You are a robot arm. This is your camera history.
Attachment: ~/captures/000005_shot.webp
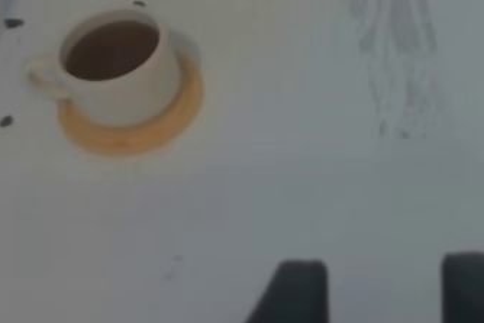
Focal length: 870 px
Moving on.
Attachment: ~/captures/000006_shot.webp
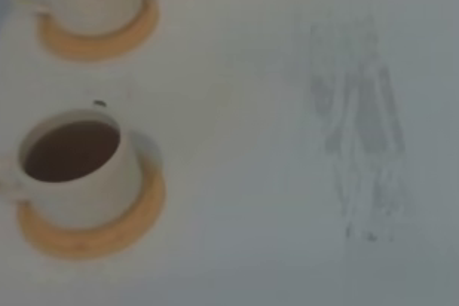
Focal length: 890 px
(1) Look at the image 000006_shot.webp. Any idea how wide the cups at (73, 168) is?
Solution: about 5.4 cm
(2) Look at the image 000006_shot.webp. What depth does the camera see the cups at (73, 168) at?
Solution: about 42.3 cm
